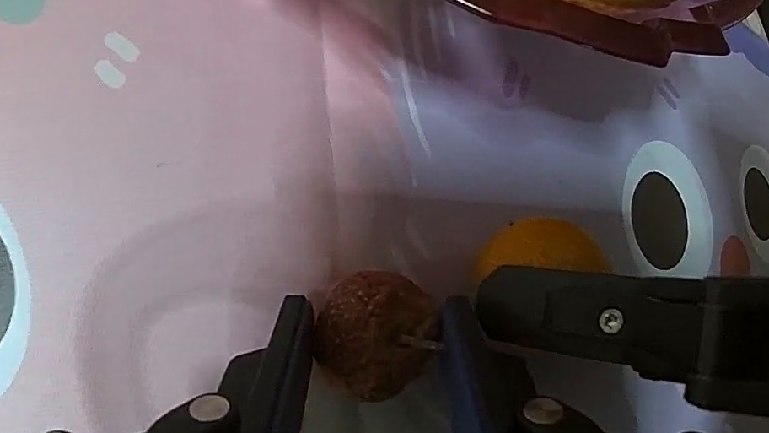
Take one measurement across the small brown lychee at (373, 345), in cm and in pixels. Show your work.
True span ≈ 3.2 cm
Edge pixels: (368, 402), (381, 271)
Apparent span = √((381 - 368)² + (402 - 271)²) = 132 px
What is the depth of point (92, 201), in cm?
12.1
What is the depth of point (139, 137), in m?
0.129
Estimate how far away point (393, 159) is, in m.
0.153
